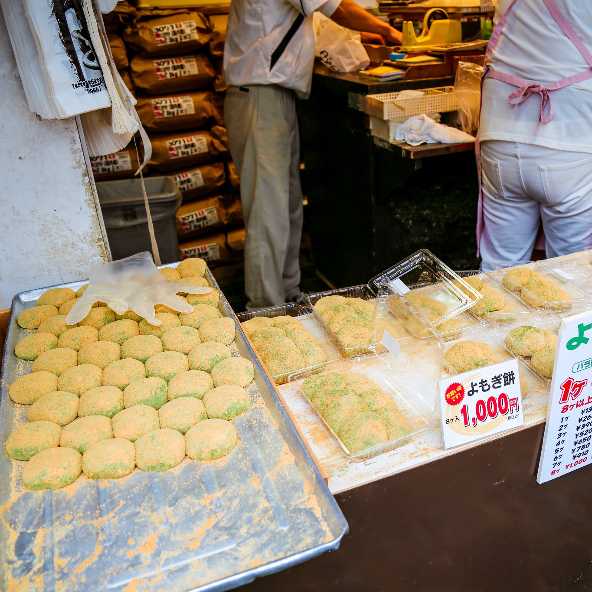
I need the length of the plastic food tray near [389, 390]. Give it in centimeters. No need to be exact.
24 centimeters.

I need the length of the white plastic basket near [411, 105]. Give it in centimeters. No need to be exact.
29 centimeters.

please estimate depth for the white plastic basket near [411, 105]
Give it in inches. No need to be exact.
85 inches.

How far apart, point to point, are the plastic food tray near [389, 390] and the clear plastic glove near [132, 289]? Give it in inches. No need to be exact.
22 inches.

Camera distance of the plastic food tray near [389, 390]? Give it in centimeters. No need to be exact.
127 centimeters.

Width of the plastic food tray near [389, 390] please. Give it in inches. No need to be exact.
6 inches.

